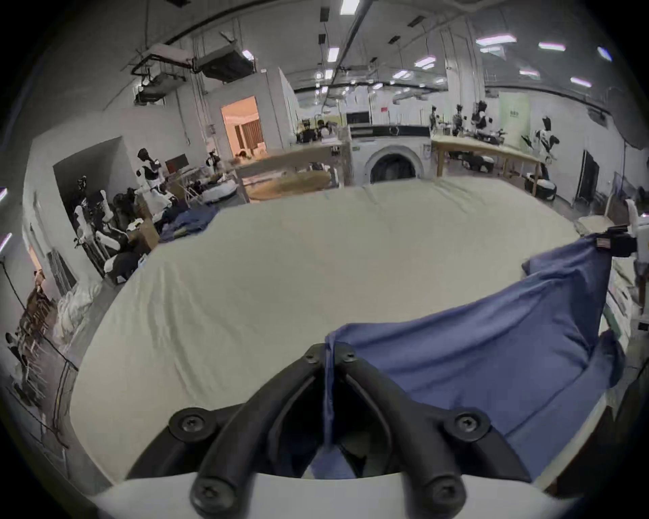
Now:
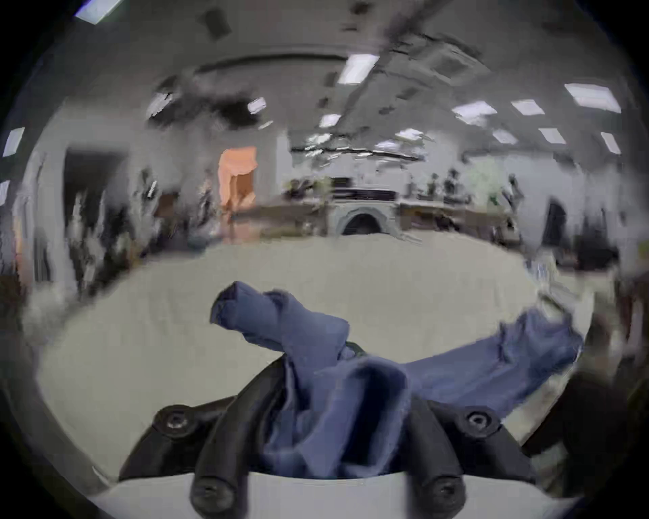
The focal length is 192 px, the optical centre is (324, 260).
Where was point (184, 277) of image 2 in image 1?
[186, 274]
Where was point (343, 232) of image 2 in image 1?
[371, 176]
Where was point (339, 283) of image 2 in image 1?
[381, 271]
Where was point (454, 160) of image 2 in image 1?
[479, 91]
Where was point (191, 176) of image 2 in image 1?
[193, 138]
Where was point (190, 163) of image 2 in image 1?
[188, 127]
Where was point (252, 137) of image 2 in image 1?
[248, 85]
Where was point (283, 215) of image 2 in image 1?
[300, 162]
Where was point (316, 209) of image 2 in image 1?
[335, 150]
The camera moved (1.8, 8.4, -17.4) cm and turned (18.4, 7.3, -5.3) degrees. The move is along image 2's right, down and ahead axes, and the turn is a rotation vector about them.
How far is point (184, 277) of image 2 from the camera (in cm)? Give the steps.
Same point in image 1: (186, 274)
Lens distortion: too large to triangulate
Estimated depth ≈ 57.6 cm
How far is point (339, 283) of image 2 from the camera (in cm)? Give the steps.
Same point in image 1: (381, 271)
Lens distortion: small
Without the rotation = (381, 271) rotated by (-18.4, -7.3, 5.3) degrees = (354, 339)
Disparity in y = 339 − 283 = 56 px
Pixels from centre = 339 − 260 = 79 px
Depth = (focal length × move down − pixels from centre × move ahead) ÷ disparity = (192 × 8.4 − 79 × (-17.4)) ÷ 56 = (1612.8 − (-1374.6)) ÷ 56 = 2987.4 ÷ 56 = 53.3 cm
